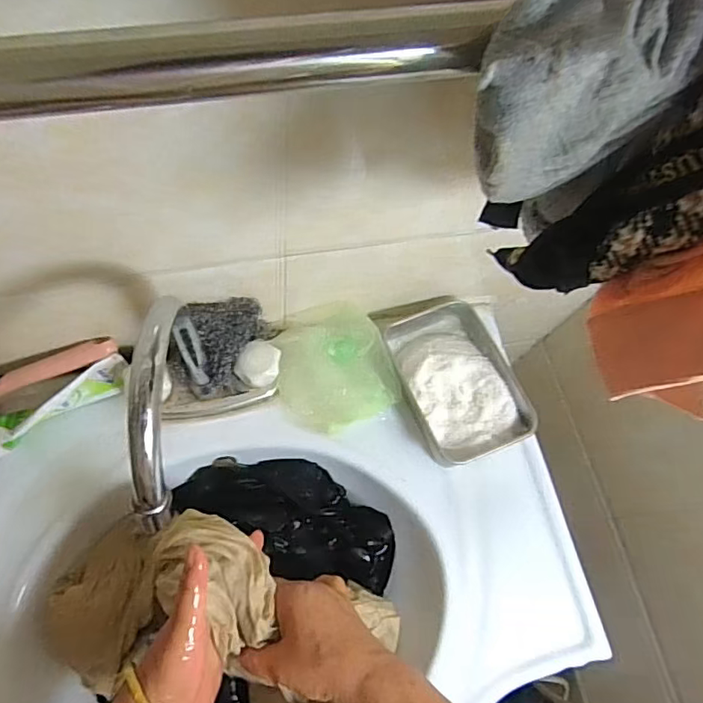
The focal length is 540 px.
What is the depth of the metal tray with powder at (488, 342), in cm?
52.8
